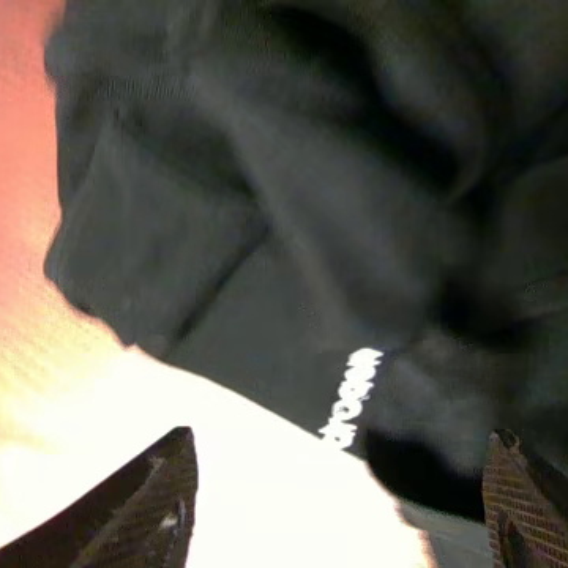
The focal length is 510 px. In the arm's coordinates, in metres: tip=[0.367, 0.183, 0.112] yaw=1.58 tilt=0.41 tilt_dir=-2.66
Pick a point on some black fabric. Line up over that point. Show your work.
Black fabric: at (485, 188)
Going straight down, the gripper lands at: (385, 379)
Offset right in the picture ≈ 0.030 m
Offset up in the picture ≈ 0.059 m
Picture right, in the arm's axes = (cos(yaw), sin(yaw)) = (cos(1.58), sin(1.58)) = (-0.009, 1.000)
Picture up, in the arm's axes = (-sin(yaw), cos(yaw)) = (-1.000, -0.009)
Move = offset right · picture right + offset up · picture up = 0.030 · (-0.009, 1.000) + 0.059 · (-1.000, -0.009) = (-0.059, 0.029) m
Target = tip + move = (0.367, 0.183) + (-0.059, 0.029) = (0.308, 0.212) m
Length of the move = √((-0.059)² + 0.029²) = 0.066 m
Lined up before moving (within 0.02 m)? 0.066 ≥ 0.02, so no
